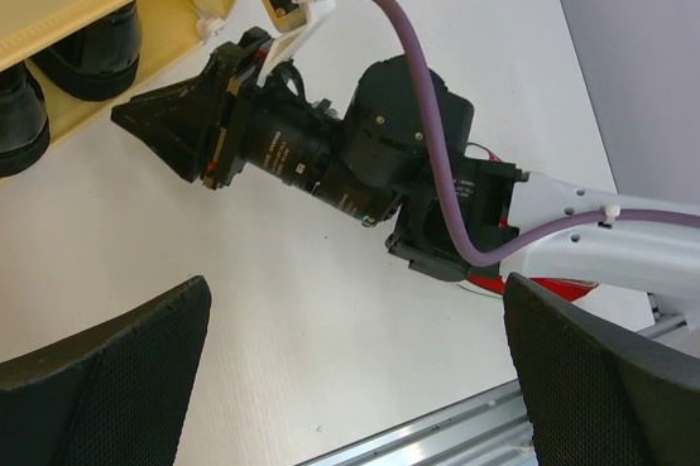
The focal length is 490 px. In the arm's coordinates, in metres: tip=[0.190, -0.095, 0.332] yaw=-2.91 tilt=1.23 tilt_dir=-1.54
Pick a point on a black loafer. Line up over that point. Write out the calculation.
Black loafer: pixel (92, 65)
Where the gripper would land: (167, 342)
Error right in the image ≈ -0.091 m
Error up in the image ≈ 0.212 m
Image right, in the arm's axes = (cos(yaw), sin(yaw)) = (cos(-2.91), sin(-2.91)) = (-0.973, -0.230)
Image up, in the arm's axes = (-sin(yaw), cos(yaw)) = (0.230, -0.973)
Move = error right * image right + error up * image up = -0.091 * (-0.973, -0.230) + 0.212 * (0.230, -0.973) = (0.137, -0.185) m
Goal = tip + move = (0.190, -0.095) + (0.137, -0.185) = (0.327, -0.280) m
Length of the move = sqrt(0.137^2 + (-0.185)^2) = 0.230 m
Lined up before the move (within 0.02 m)? 0.230 >= 0.02, so no
